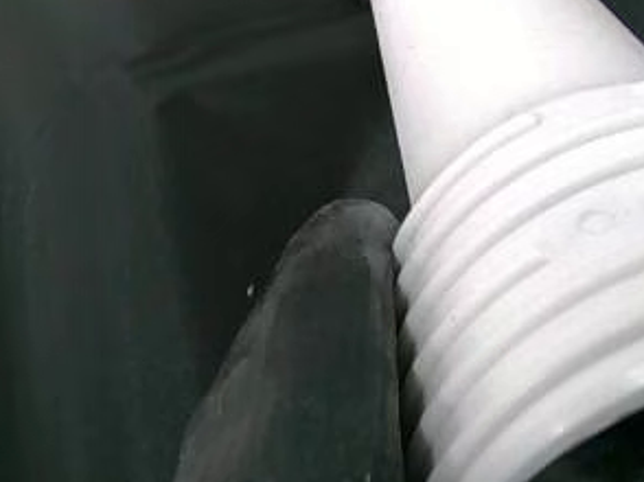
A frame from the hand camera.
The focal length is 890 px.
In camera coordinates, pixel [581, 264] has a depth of 0.061 m.
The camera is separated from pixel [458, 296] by 0.068 m.
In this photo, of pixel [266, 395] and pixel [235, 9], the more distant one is pixel [235, 9].
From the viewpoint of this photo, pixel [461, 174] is 0.078 m away.
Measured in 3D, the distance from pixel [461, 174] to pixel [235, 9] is 0.186 m.
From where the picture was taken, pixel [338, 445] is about 0.057 m away.
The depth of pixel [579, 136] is 0.070 m.
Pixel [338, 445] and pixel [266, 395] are 0.008 m apart.
